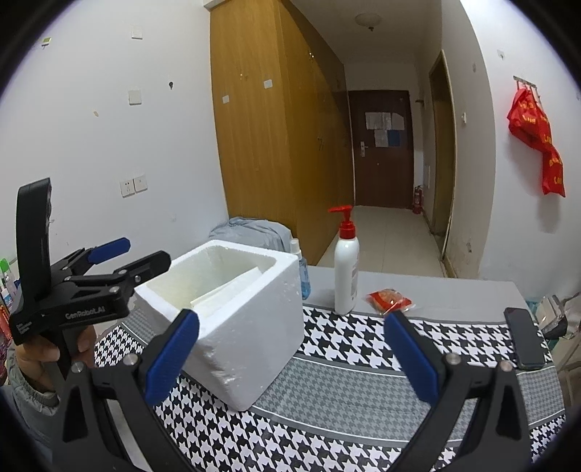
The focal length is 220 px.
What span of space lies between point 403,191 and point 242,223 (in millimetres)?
2916

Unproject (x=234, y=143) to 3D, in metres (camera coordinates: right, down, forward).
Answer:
(-0.413, -0.751, 1.461)

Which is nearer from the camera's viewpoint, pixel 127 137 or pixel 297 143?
pixel 127 137

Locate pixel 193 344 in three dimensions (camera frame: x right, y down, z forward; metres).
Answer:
(-0.049, 0.049, 0.097)

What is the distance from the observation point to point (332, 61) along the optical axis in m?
2.168

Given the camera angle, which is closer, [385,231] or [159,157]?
[159,157]

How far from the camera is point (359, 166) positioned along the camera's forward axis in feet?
11.443

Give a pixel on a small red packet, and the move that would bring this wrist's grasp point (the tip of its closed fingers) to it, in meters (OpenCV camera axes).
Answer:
[389,300], offset (0.186, 0.064, 0.256)

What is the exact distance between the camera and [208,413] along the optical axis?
0.229m

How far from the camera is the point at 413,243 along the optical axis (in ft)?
7.425

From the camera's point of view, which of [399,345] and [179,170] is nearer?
[399,345]

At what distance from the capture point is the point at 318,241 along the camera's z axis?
2.079 m

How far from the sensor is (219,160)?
1.564 meters

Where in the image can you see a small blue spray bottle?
(303, 276)

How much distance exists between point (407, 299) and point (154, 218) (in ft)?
4.257

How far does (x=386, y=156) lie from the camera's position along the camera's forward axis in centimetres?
321.7

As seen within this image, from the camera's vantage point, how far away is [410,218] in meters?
3.019

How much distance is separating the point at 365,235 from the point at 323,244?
685mm

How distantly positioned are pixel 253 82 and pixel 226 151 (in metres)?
0.565

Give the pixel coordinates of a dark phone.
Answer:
[525, 338]
